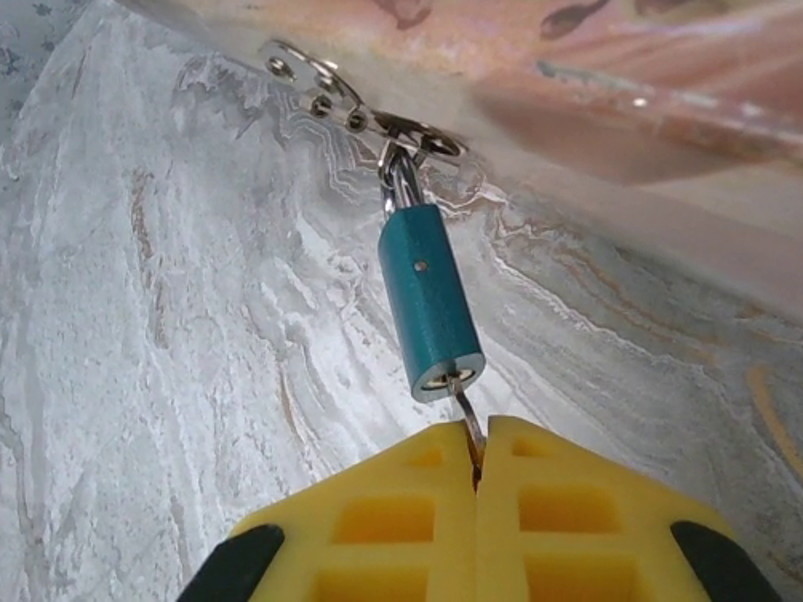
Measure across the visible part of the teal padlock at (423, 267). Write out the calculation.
True size ≈ 1.1 cm
Opposite edges: (384, 278), (454, 260)
Size in pixels = √((454 - 384)² + (278 - 260)²) = 72 px
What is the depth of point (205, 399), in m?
0.210
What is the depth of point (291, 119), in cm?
24.1
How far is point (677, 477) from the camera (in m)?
0.112
